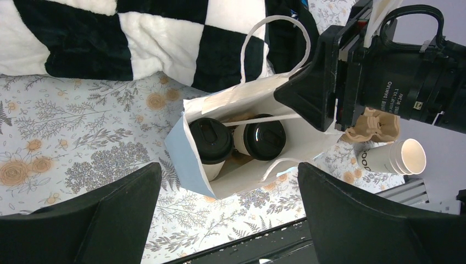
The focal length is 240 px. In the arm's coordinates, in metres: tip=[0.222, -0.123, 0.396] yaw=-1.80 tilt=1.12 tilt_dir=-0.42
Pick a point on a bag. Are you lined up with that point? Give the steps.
Bag: at (248, 97)
Going straight down, the gripper lands at: (166, 178)
Offset right in the picture: about 0.095 m
Offset up in the picture: about 0.120 m
Picture right, in the arm's axes = (cos(yaw), sin(yaw)) = (cos(-1.80), sin(-1.80)) = (-0.227, -0.974)
Picture up, in the arm's axes = (-sin(yaw), cos(yaw)) = (0.974, -0.227)
Move = offset right * picture right + offset up * picture up = 0.095 * (-0.227, -0.974) + 0.120 * (0.974, -0.227) = (0.095, -0.120) m
Target = tip + move = (0.222, -0.123) + (0.095, -0.120) = (0.317, -0.243) m
Length of the move = sqrt(0.095^2 + (-0.120)^2) = 0.153 m
Lined up (within 0.02 m)? 0.153 >= 0.02, so no
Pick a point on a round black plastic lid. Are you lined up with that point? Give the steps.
Round black plastic lid: at (264, 134)
Going straight down, the gripper lands at: (166, 178)
Offset right in the picture: about 0.155 m
Offset up in the picture: about 0.078 m
Picture right, in the arm's axes = (cos(yaw), sin(yaw)) = (cos(-1.80), sin(-1.80)) = (-0.227, -0.974)
Picture up, in the arm's axes = (-sin(yaw), cos(yaw)) = (0.974, -0.227)
Move = offset right * picture right + offset up * picture up = 0.155 * (-0.227, -0.974) + 0.078 * (0.974, -0.227) = (0.041, -0.169) m
Target = tip + move = (0.222, -0.123) + (0.041, -0.169) = (0.263, -0.292) m
Length of the move = sqrt(0.041^2 + (-0.169)^2) = 0.174 m
Lined up (within 0.02 m)? 0.174 >= 0.02, so no
